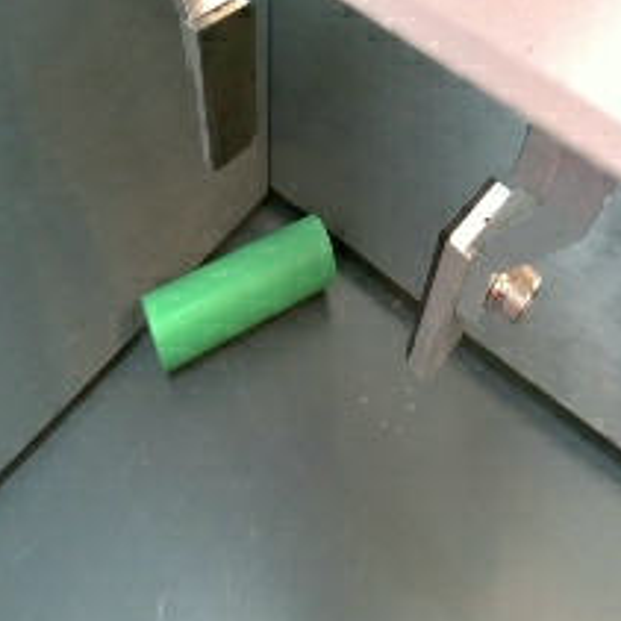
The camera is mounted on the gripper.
The depth of the spot at pixel 225,398 is 0.237 meters.
The depth of the smooth green peg located at 239,292 is 0.236 meters.
The depth of the spot at pixel 189,445 is 0.223 meters.
The depth of the spot at pixel 384,345 is 0.257 meters.
The depth of the spot at pixel 95,45 is 0.230 meters.
